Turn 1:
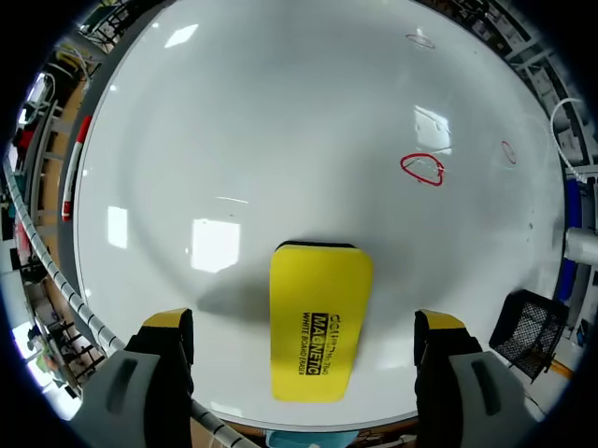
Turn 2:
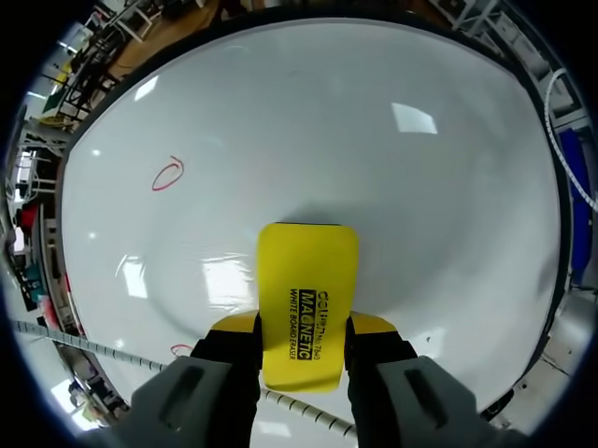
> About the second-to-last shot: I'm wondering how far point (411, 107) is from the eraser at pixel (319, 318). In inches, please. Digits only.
6.1
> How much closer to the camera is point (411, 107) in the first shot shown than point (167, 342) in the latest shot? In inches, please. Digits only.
0.9
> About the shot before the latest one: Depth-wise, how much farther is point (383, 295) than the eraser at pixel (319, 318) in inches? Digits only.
1.1
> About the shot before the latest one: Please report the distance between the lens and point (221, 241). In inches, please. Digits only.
4.5
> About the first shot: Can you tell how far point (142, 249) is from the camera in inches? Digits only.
4.5
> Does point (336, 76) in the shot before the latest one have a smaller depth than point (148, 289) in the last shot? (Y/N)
Y
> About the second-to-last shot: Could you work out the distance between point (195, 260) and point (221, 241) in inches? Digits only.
1.0
